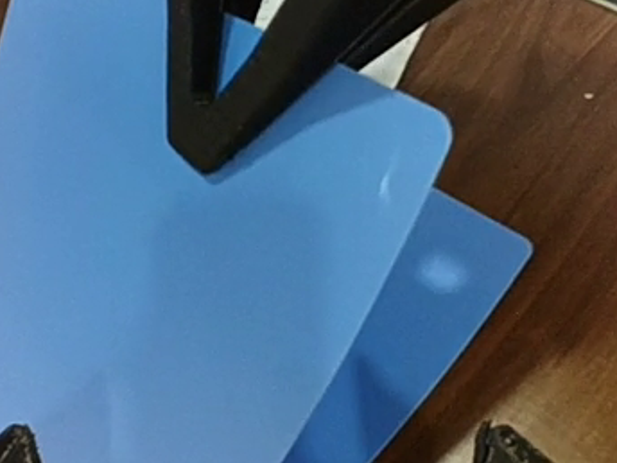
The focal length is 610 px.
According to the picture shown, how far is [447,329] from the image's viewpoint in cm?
21.6

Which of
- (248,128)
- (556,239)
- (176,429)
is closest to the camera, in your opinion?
(248,128)

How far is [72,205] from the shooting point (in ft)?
0.537

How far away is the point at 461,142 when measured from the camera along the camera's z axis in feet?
0.817

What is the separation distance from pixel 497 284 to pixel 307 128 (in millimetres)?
127

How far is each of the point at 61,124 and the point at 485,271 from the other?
0.508 feet

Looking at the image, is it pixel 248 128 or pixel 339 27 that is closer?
pixel 339 27

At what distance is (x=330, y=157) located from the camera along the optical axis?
117mm

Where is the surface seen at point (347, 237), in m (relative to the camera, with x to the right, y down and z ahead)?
(0.007, 0.001, 0.116)

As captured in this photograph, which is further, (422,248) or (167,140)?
(422,248)

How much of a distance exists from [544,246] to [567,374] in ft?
0.161

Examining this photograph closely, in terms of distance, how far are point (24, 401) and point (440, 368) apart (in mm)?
143

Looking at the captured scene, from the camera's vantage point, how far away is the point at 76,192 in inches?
6.39

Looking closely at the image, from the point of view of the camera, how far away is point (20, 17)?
17.7 cm

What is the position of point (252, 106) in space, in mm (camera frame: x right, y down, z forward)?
(-11, -24, 116)

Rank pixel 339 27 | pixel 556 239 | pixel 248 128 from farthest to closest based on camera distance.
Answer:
1. pixel 556 239
2. pixel 248 128
3. pixel 339 27

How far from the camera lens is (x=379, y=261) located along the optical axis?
0.112 m

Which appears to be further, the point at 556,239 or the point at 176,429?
the point at 556,239

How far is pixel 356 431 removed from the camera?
20.8 centimetres

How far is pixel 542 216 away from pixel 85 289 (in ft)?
0.543

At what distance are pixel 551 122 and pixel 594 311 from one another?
0.272 feet

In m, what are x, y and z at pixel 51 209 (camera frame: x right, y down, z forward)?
(-0.076, -0.005, 0.170)

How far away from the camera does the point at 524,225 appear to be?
0.737 ft
